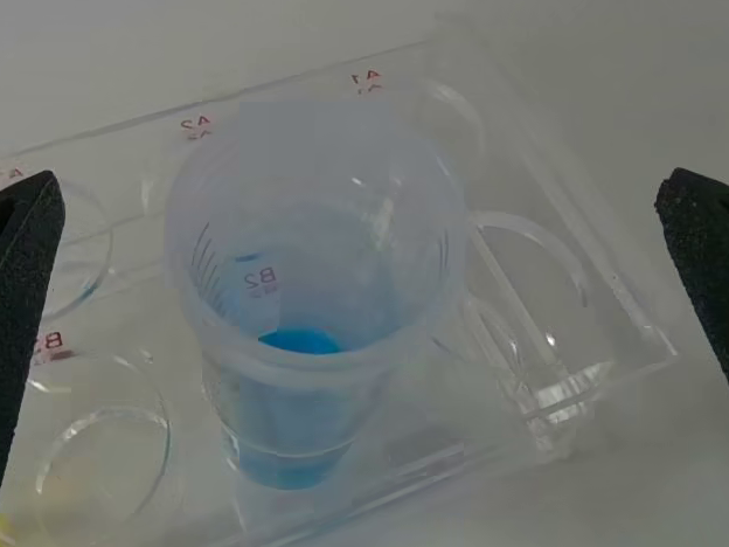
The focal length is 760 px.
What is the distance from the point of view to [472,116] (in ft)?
0.810

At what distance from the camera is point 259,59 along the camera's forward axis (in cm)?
25.2

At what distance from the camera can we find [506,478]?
0.627ft

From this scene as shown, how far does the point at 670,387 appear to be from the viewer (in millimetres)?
207

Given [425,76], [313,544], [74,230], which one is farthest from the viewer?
[425,76]

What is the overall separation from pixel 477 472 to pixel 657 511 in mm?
43

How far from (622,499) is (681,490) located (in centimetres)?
1.5

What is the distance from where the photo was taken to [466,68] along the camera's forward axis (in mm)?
257

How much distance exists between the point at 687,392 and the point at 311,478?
10.2cm

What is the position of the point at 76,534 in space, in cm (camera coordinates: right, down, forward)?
(-6.7, 6.0, 17.4)

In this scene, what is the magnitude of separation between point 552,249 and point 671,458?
0.064m

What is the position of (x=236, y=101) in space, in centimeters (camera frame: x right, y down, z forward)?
(-4.2, -5.7, 24.2)

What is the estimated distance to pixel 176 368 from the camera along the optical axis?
196mm

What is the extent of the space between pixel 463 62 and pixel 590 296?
0.093m

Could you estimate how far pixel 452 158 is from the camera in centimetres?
23.8

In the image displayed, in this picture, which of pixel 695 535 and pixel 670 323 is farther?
pixel 670 323

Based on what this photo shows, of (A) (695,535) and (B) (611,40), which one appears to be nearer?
(A) (695,535)

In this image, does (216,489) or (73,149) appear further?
(73,149)

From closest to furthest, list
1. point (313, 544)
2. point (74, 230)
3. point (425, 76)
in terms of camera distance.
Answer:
1. point (313, 544)
2. point (74, 230)
3. point (425, 76)

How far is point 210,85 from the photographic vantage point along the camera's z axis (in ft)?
0.800

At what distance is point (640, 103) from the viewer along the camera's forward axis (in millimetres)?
256

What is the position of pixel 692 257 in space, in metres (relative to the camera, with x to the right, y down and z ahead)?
(0.048, -0.003, 0.114)

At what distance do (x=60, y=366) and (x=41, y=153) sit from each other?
0.072 metres
